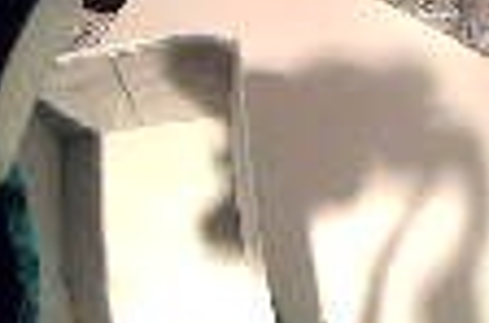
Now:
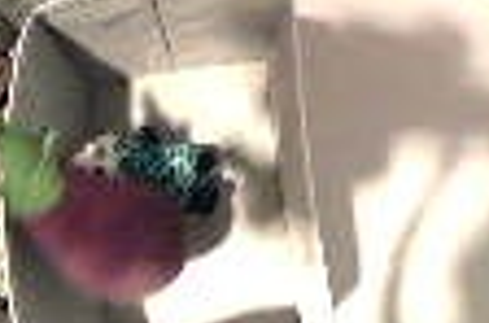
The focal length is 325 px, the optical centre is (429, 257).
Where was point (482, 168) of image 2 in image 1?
[446, 204]
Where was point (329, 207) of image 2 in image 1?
[290, 255]
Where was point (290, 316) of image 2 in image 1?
out of view
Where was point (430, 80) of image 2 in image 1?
[387, 124]
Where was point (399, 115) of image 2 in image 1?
[358, 158]
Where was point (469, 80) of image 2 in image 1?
[429, 120]
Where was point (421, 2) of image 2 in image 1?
[380, 45]
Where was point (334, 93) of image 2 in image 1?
[293, 141]
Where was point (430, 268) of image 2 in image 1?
[391, 307]
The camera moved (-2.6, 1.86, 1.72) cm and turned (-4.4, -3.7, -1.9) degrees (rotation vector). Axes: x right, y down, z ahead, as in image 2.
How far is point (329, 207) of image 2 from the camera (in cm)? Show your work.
Same point in image 1: (290, 255)
Lens distortion: too large to triangulate
Depth by eye ≈ 36.7 cm
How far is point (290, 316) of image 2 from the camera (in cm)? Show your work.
Same point in image 1: out of view, so can't triangulate
Depth by eye ≈ 33.3 cm
